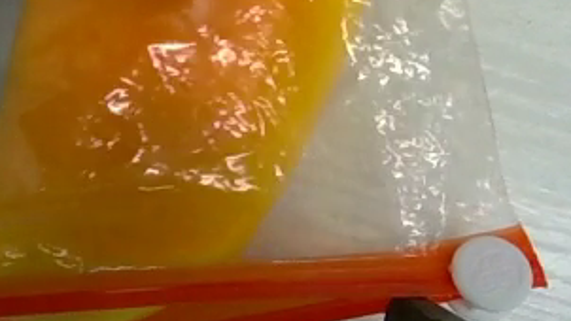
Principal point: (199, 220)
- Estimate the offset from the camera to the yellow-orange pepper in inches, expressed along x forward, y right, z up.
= (5.1, -0.1, 1.1)
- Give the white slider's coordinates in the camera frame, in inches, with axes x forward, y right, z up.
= (6.0, 2.4, -0.4)
